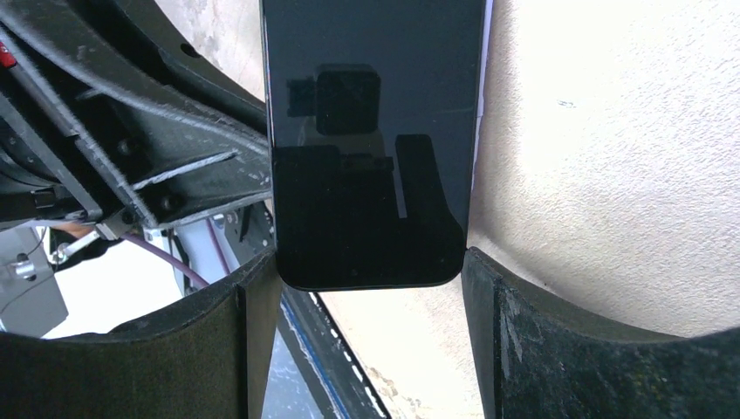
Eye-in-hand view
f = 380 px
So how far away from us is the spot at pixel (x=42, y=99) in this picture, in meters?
The depth is 0.145 m.
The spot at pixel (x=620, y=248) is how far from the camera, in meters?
It's roughly 0.118 m from the lens.
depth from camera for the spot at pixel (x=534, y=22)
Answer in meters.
It's roughly 0.120 m from the lens.
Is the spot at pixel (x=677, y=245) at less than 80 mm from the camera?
no
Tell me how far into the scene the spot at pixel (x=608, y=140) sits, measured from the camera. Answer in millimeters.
I'd say 112 mm.
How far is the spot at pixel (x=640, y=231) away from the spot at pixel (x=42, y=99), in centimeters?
Straight line: 21.7 cm.
